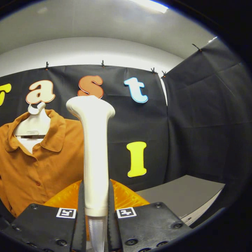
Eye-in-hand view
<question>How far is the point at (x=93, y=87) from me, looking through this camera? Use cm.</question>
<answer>81.8cm</answer>
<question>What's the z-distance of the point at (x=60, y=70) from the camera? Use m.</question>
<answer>0.739m</answer>
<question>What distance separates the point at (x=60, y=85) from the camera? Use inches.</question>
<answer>28.3in</answer>
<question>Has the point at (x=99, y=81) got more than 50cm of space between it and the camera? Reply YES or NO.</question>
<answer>YES</answer>
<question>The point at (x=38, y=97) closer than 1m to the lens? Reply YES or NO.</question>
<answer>YES</answer>
